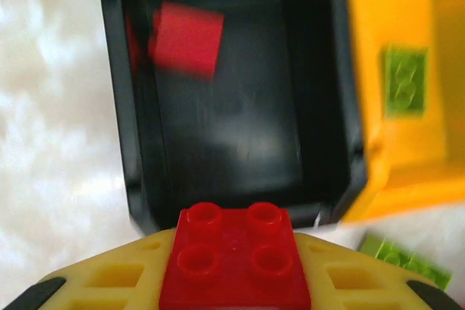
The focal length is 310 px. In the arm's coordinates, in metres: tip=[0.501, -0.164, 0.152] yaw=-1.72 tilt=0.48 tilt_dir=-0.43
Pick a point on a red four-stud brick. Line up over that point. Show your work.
Red four-stud brick: at (234, 258)
Going straight down, the gripper lands at: (235, 247)
Error right in the image: about -0.004 m
Error up in the image: about 0.008 m (measured parallel to the ground, though from here the point appears below the landing spot)
Image right, in the arm's axes = (cos(yaw), sin(yaw)) = (cos(-1.72), sin(-1.72)) = (-0.149, -0.989)
Image up, in the arm's axes = (-sin(yaw), cos(yaw)) = (0.989, -0.149)
Move = error right * image right + error up * image up = -0.004 * (-0.149, -0.989) + 0.008 * (0.989, -0.149) = (0.009, 0.003) m
New position = tip + move = (0.501, -0.164) + (0.009, 0.003) = (0.510, -0.161) m
Length of the move = sqrt(0.009^2 + 0.003^2) = 0.009 m
Lined up before moving (within 0.02 m)? 0.009 < 0.02, so yes
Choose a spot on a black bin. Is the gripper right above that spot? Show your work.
Black bin: at (238, 134)
Going straight down, the gripper lands at: (235, 247)
Error right in the image: about 0.021 m
Error up in the image: about 0.036 m
Image right, in the arm's axes = (cos(yaw), sin(yaw)) = (cos(-1.72), sin(-1.72)) = (-0.149, -0.989)
Image up, in the arm's axes = (-sin(yaw), cos(yaw)) = (0.989, -0.149)
Move = error right * image right + error up * image up = 0.021 * (-0.149, -0.989) + 0.036 * (0.989, -0.149) = (0.032, -0.026) m
New position = tip + move = (0.501, -0.164) + (0.032, -0.026) = (0.533, -0.190) m
Length of the move = sqrt(0.032^2 + (-0.026)^2) = 0.041 m
Lined up (within 0.02 m)? 0.041 >= 0.02, so no
